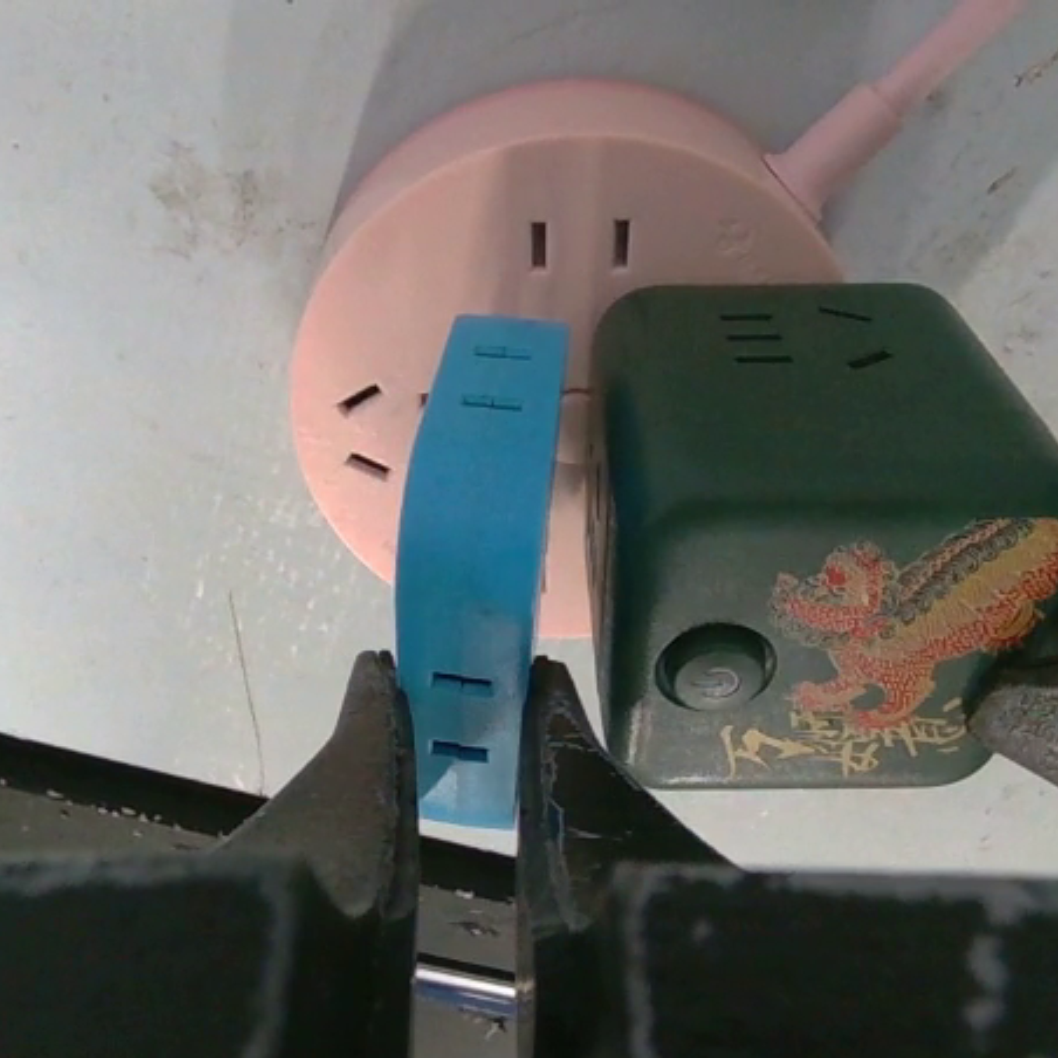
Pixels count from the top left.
Looking at the picture, what's the actual width of the blue folding extension socket at <481, 462> in cm? Tell me briefly.
Answer: The blue folding extension socket at <481, 462>: about 1.6cm.
I want to know how far the blue folding extension socket at <481, 462> is from the dark green box-shaped adapter at <839, 504>. Answer in cm. Tell me briefly.
Answer: ~4.2cm
Of the round pink plastic power socket at <576, 193> and the dark green box-shaped adapter, which is a longer way from the camera? Tell me briefly.
Answer: The round pink plastic power socket.
What is the maximum extent of the blue folding extension socket at <481, 462> in cm? Answer in a sentence.
Answer: I make the blue folding extension socket at <481, 462> about 6.8cm.
